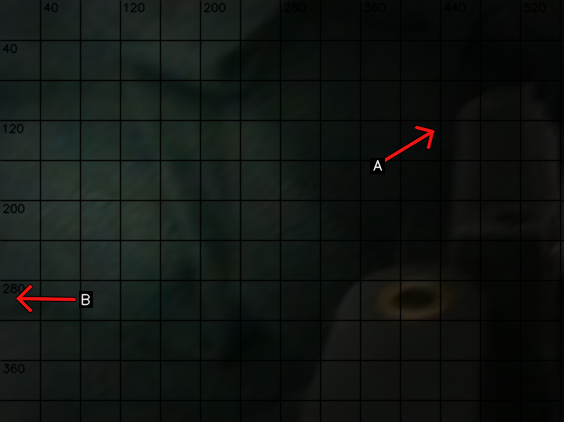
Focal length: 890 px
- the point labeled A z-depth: 14.8 centimeters
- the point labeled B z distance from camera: 17.1 centimeters
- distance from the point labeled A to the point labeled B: 7.9 centimeters
